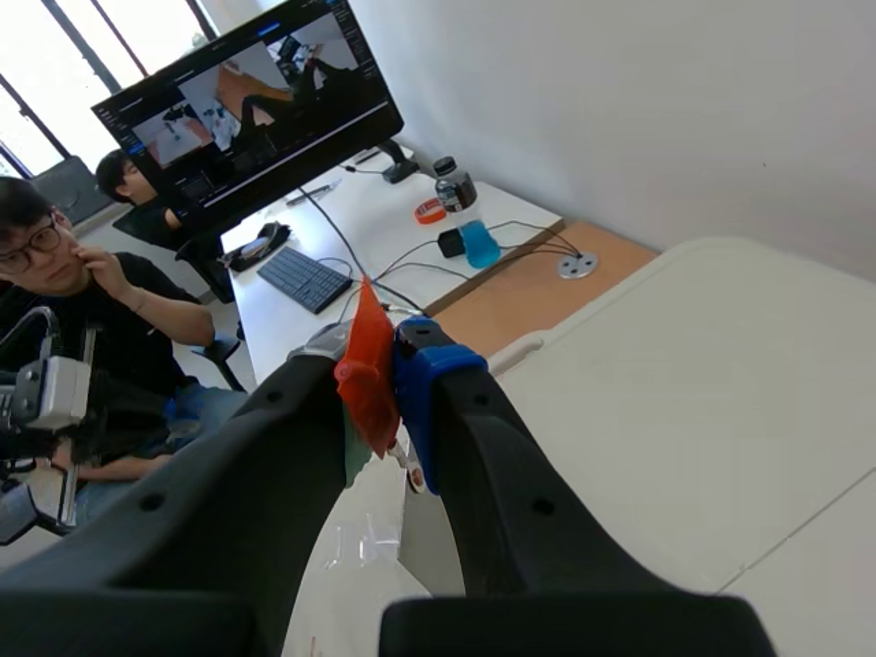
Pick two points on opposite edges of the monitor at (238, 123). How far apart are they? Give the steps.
True size: about 59.6 cm
Opposite edges: (145, 175), (370, 50)
Apparent size = sqrt((370 - 145)^2 + (175 - 50)^2) = 257 px
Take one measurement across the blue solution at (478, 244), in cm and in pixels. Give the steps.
True size: about 9.5 cm
Opposite edges: (468, 224), (490, 266)
Apparent size = sqrt((490 - 468)^2 + (266 - 224)^2) = 47 px
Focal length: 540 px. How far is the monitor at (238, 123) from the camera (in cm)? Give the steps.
Distance from the camera = focal length * true size / apparent size = 540 * 59.6 / 257 = 125.2 cm
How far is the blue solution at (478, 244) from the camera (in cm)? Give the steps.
Distance from the camera = focal length * true size / apparent size = 540 * 9.5 / 47 = 109.1 cm
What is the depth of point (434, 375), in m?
0.101
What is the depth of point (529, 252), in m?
1.046
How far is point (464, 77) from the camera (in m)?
1.157
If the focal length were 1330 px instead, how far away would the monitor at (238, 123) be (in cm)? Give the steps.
Distance from the camera = focal length * true size / apparent size = 1330 * 59.6 / 257 = 308.4 cm
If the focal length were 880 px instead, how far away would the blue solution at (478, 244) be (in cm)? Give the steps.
Distance from the camera = focal length * true size / apparent size = 880 * 9.5 / 47 = 177.9 cm
